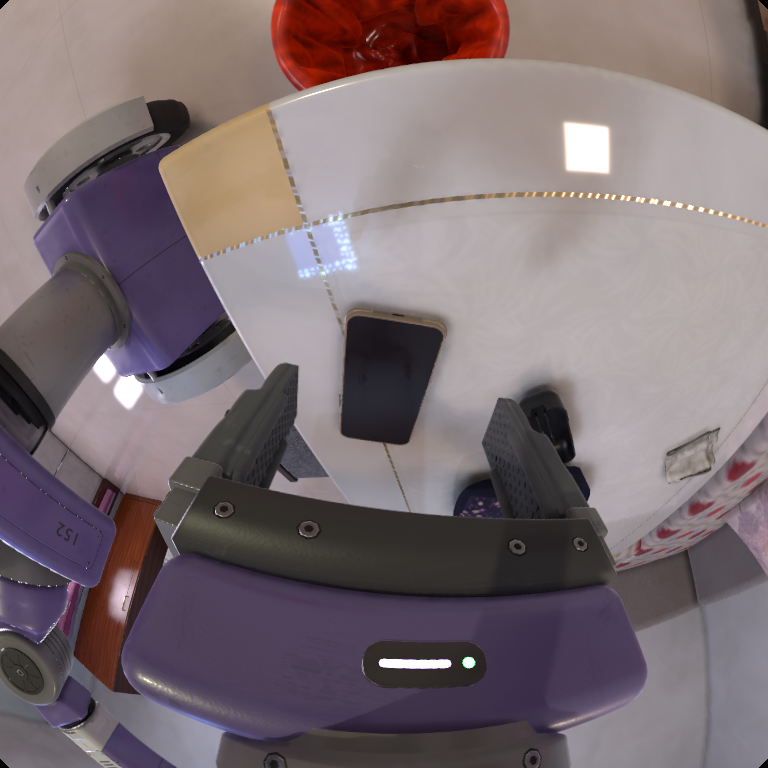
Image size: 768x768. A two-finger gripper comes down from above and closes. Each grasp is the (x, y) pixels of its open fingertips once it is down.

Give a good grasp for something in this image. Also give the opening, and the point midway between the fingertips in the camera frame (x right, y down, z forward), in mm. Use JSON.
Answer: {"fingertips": [[336, 378], [431, 392]], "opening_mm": 90, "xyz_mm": [1, 2, 301]}

